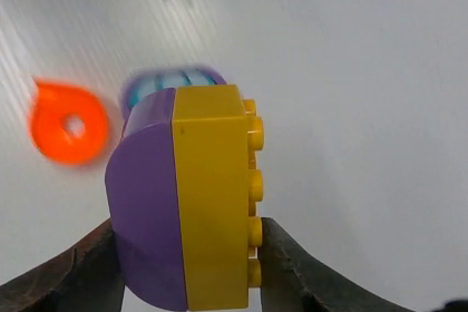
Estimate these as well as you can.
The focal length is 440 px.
Input: Would sliding the purple brick at 140,185 a little rightward in the image bring it nearer to the yellow brick at 213,126?
Output: yes
Input: After mirroring the image horizontally, which of the two has the smaller x coordinate, the yellow brick at 213,126 or the purple brick at 140,185?
Output: the yellow brick
Input: Which side of the photo, bottom or top, should a crop start from so that the yellow brick at 213,126 disappears before the purple brick at 140,185?
Output: top
